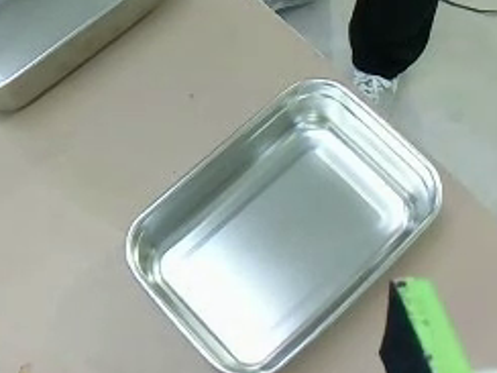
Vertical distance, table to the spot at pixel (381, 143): 5.1 cm.
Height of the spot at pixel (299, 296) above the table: 2.3 cm.
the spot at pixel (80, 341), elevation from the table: 0.0 cm.
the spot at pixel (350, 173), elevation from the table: 2.4 cm.
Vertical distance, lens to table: 48.9 cm.
